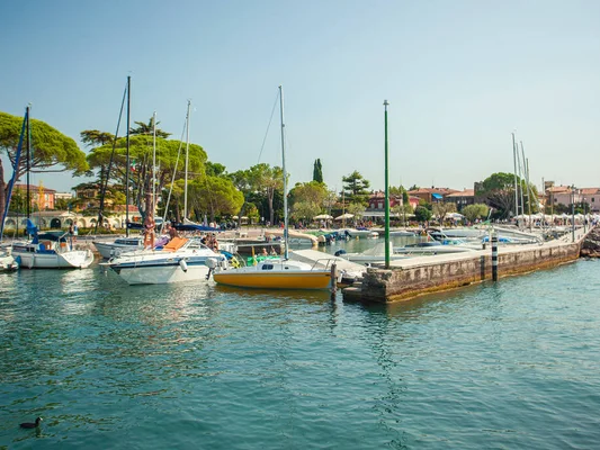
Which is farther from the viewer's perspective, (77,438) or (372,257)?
(372,257)

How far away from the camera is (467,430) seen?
9.32 metres

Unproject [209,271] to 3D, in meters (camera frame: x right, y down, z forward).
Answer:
(-4.51, 2.34, 26.58)

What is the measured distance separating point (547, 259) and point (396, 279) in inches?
825

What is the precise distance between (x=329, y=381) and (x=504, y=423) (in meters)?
3.73

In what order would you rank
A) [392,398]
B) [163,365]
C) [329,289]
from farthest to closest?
1. [329,289]
2. [163,365]
3. [392,398]

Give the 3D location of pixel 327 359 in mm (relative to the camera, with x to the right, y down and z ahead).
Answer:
(683, 3415, 13542)

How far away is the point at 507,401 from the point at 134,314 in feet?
43.5

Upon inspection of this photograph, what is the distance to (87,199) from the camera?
5582 centimetres

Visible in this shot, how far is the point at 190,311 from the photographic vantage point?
1984cm

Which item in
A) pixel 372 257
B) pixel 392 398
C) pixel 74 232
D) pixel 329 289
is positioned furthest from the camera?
pixel 74 232

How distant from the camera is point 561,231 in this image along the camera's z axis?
231 feet

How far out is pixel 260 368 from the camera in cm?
1276

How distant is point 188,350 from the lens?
1440cm

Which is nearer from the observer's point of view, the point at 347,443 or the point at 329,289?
the point at 347,443

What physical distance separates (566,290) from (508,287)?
262 cm

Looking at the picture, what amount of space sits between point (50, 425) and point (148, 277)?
16.6 m

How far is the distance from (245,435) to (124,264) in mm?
17701

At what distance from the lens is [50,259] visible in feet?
114

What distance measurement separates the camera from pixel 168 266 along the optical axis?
26.0 metres

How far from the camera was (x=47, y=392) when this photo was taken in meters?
11.2

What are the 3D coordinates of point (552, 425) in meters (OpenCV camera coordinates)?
(4.47, 3.56, 9.55)

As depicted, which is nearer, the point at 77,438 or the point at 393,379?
the point at 77,438
